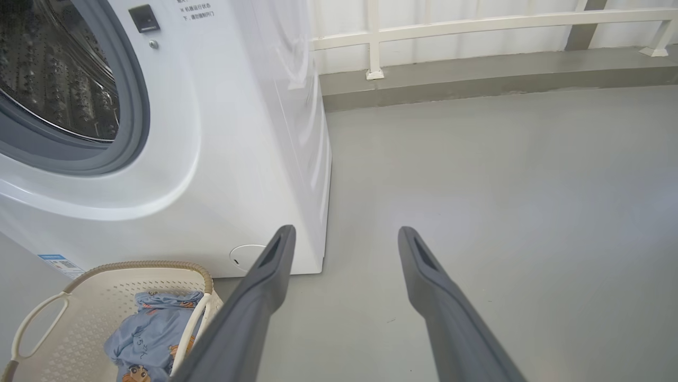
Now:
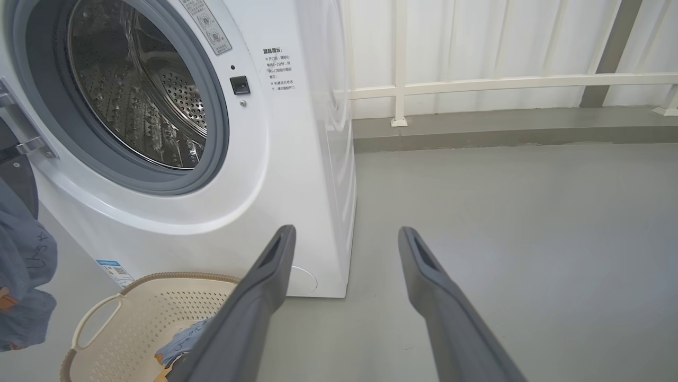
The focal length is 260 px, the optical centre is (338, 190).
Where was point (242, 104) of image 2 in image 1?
[153, 46]
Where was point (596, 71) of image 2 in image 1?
[585, 7]
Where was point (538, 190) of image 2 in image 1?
[523, 141]
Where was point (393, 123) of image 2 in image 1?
[368, 75]
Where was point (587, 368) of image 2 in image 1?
[576, 327]
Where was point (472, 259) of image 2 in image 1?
[455, 219]
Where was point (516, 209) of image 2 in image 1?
[500, 162]
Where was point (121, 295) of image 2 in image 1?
[65, 293]
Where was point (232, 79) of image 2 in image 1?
[132, 11]
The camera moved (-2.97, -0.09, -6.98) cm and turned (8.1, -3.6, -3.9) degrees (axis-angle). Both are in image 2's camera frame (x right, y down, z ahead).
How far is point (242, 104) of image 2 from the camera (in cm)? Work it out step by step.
Match in image 1: (153, 46)
Lens distortion: too large to triangulate
Estimated depth ≈ 34.8 cm
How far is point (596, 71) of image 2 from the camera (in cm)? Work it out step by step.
Match in image 1: (585, 7)
Lens distortion: too large to triangulate
Estimated depth ≈ 98.0 cm
